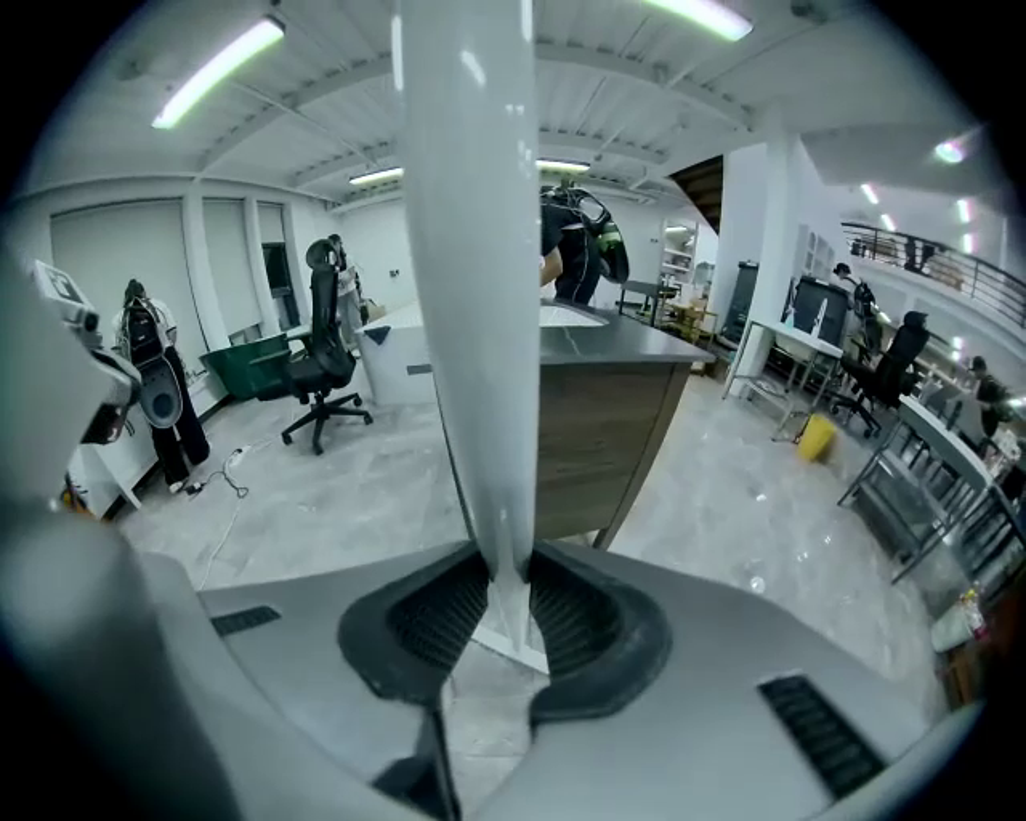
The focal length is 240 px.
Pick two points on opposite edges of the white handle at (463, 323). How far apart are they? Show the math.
True size ≈ 3.1 cm
Opposite edges: (423, 325), (537, 320)
Apparent size = √((537 - 423)² + (325 - 320)²) = 114 px
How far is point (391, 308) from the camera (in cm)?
412.0
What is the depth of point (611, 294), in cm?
441.1
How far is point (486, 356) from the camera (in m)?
0.06
